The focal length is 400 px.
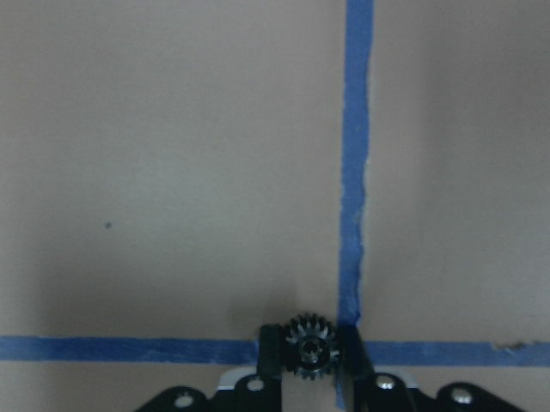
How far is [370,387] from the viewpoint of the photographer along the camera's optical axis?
110 millimetres

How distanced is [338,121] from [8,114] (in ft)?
0.403

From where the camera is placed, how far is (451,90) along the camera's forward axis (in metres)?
0.145

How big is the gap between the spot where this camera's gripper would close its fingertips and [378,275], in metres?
0.042

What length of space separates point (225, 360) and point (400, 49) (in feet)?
0.441

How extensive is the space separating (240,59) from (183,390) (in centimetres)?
11.1

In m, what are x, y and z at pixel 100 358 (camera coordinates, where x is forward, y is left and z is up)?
(0.158, 0.070, -0.060)

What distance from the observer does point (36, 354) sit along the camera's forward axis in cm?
15.8

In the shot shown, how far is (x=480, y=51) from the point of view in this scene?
143 millimetres

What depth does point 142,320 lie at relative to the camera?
0.511 ft

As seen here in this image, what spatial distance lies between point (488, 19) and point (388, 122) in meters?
0.050

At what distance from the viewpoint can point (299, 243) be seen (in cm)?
15.2

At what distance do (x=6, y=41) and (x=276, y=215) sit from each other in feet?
0.387

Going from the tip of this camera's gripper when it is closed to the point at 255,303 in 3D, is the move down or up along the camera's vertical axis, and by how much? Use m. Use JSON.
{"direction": "up", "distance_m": 0.020}

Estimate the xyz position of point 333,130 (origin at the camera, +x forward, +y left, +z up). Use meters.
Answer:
(0.147, -0.021, 0.028)

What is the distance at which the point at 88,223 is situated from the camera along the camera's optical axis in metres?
0.152

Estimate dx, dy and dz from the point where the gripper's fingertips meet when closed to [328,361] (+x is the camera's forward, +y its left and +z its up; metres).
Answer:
(-0.032, -0.004, 0.008)

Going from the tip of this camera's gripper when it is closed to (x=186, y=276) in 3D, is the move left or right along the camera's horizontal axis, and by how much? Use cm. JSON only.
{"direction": "left", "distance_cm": 4.8}

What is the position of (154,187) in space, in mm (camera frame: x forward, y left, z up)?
(150, 46, 8)

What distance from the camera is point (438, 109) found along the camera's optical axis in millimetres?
146

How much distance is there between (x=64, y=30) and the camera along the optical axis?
145 millimetres

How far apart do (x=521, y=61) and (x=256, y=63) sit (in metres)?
0.096
